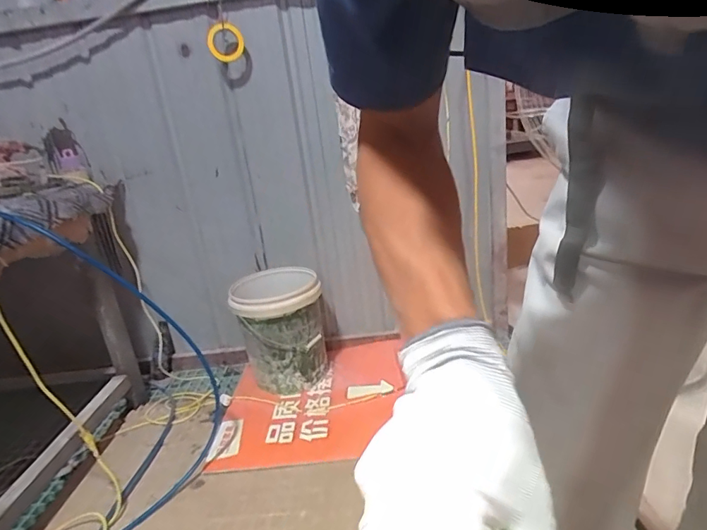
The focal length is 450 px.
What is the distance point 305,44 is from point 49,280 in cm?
115.1

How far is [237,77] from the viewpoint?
1518 mm

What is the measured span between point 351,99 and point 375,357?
1.409 metres

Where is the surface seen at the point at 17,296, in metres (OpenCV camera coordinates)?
(-1.051, 0.098, 1.425)

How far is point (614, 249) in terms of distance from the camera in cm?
48.1

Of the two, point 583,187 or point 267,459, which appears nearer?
point 583,187

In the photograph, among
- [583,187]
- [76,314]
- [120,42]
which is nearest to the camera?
[583,187]

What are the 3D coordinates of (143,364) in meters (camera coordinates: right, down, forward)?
(-0.856, 0.407, 1.854)

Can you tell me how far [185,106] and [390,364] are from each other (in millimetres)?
1184

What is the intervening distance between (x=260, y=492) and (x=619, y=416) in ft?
3.300

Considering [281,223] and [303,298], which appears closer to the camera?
[303,298]

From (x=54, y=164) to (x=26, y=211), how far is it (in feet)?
1.300

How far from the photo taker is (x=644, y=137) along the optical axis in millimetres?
438

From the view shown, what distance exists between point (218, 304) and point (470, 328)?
5.489ft

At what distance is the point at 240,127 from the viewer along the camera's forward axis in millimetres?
1627

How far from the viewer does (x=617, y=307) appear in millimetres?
483

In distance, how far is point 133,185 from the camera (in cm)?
168.3

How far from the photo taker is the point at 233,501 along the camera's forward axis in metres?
1.208

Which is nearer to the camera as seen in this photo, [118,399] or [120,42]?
[120,42]

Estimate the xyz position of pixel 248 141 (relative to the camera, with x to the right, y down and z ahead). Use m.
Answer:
(-0.369, -0.436, 1.602)

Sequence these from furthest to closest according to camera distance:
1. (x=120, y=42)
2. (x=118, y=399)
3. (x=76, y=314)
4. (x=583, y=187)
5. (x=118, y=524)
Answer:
1. (x=76, y=314)
2. (x=118, y=399)
3. (x=120, y=42)
4. (x=118, y=524)
5. (x=583, y=187)

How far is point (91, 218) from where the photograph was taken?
1.449m

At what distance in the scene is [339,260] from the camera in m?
1.841
